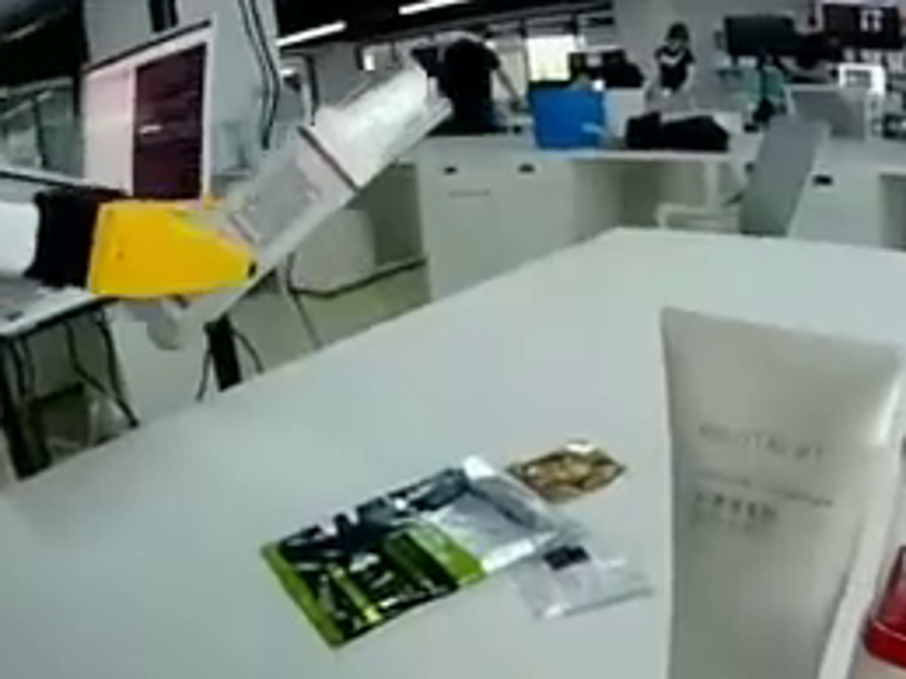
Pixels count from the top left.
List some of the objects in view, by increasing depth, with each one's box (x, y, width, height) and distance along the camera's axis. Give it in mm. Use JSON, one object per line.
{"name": "small clear plastic packet", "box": [514, 528, 137, 92], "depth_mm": 379}
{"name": "green black packet", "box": [262, 458, 308, 190], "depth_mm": 406}
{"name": "small brown packet", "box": [511, 441, 115, 63], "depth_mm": 485}
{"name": "computer monitor", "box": [77, 24, 136, 179], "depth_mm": 799}
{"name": "white mesh chair", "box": [658, 116, 171, 122], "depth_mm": 1942}
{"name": "computer monitor", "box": [819, 0, 87, 49], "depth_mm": 4029}
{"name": "computer monitor", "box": [724, 14, 81, 46], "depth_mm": 4622}

